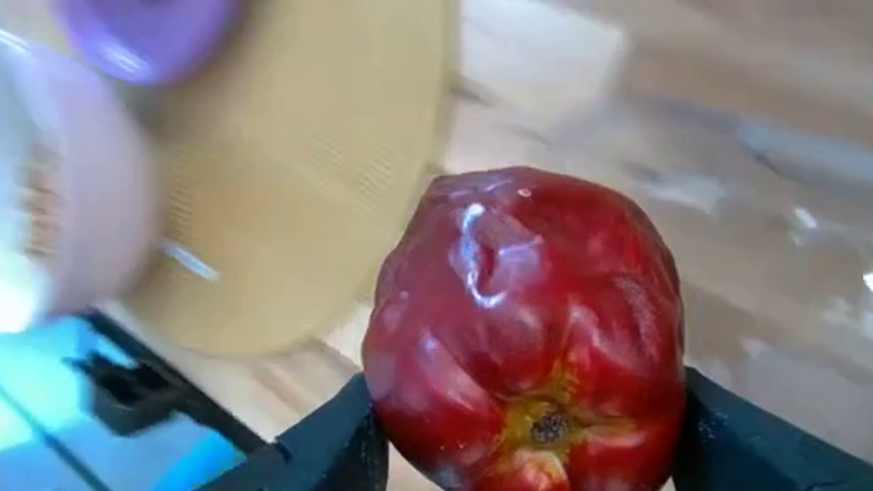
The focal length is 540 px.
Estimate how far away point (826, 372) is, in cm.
22.4
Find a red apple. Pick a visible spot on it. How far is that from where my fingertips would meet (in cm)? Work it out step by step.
Where the fingertips would meet: at (525, 395), depth ~ 10.9 cm
Red apple: at (523, 346), depth ~ 7.7 cm
Ahead = object depth - fingertip depth = 7.7 - 10.9 = -3.2 cm
Right of the fingertips ~ -0.3 cm
Down from the fingertips ~ -1.2 cm
Total distance = sqrt(ahead**2 + right**2 + down**2) = sqrt((-3.2)**2 + (-0.3)**2 + (-1.2)**2) = 3.4 cm
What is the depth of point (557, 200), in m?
0.089
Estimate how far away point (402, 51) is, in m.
0.283
